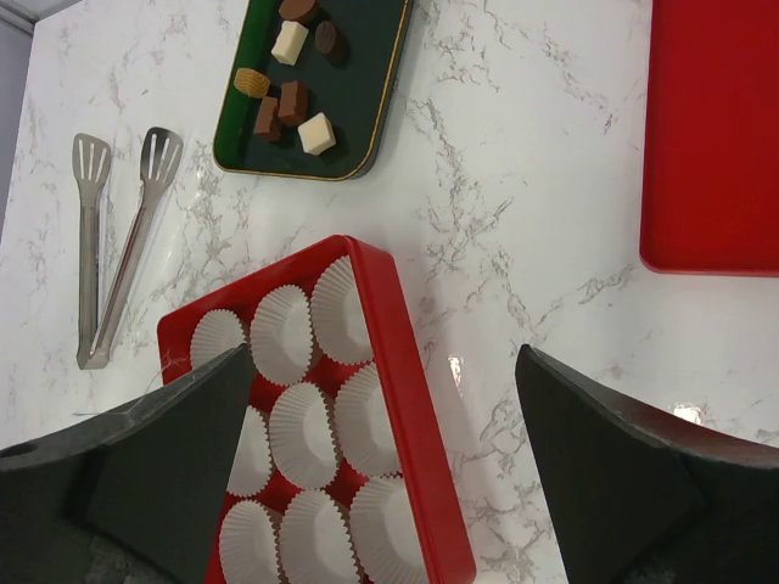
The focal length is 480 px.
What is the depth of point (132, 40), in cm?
58.9
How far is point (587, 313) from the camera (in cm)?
30.3
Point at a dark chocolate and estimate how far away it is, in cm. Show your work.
Position in the image: (293, 108)
Opposite edges: (292, 125), (295, 80)
Apparent span = √((295 - 292)² + (125 - 80)²) = 45 px
Actual span ≈ 3.9 cm
Depth = focal length × actual span / apparent span = 480 × 3.9 / 45 = 41.6 cm
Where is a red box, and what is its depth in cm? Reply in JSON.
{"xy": [442, 532], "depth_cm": 28.7}
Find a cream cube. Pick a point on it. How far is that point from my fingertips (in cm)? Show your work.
Where the fingertips would meet: pixel (380, 359), depth ≈ 14.9 cm
Cream cube: pixel (318, 136), depth ≈ 39.9 cm
Ahead = object depth - fingertip depth = 39.9 - 14.9 = 25.0 cm
Right of the fingertips ≈ -5.6 cm
Down from the fingertips ≈ -15.2 cm
Total distance = √(ahead² + right² + down²) = √(25.0² + (-5.6)² + (-15.2)²) = 29.8 cm
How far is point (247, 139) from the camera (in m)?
0.463
